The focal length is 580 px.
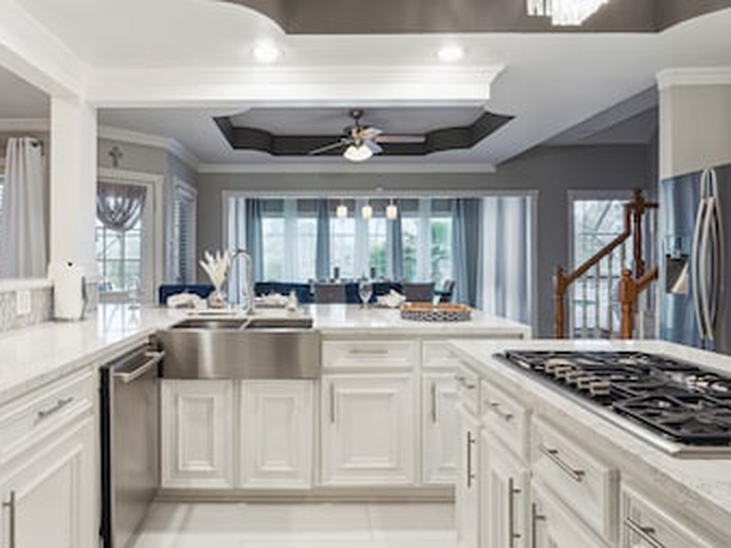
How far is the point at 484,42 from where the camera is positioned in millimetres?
2934

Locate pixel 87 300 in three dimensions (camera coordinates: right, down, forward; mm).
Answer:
(-1523, 145, 3012)

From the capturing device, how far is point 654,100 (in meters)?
4.35

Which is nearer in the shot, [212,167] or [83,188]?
[83,188]

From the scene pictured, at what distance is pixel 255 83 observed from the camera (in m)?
3.16

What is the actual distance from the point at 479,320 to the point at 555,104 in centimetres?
200

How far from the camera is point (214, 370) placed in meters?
2.69

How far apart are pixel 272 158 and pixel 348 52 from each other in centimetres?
385

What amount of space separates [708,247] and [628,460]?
245 centimetres

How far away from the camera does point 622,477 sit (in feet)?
3.63

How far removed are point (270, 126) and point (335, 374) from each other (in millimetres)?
3922

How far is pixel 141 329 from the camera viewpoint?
8.28 feet

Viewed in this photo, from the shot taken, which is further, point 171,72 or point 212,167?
point 212,167

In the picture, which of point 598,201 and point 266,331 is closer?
point 266,331

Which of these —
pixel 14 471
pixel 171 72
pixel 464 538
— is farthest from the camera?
pixel 171 72

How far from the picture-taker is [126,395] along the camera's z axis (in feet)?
6.94

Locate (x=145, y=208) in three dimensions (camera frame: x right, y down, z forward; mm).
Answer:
(-2099, -624, 5266)

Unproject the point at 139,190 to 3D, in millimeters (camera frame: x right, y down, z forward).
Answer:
(-2152, -784, 5235)

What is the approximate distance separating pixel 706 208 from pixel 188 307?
2.90 meters

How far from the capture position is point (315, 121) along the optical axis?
5.86 m

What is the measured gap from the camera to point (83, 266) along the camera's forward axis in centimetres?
300

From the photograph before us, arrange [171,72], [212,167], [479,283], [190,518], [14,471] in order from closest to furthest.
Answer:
[14,471] → [190,518] → [171,72] → [212,167] → [479,283]

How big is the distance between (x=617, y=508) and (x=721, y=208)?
2.45m
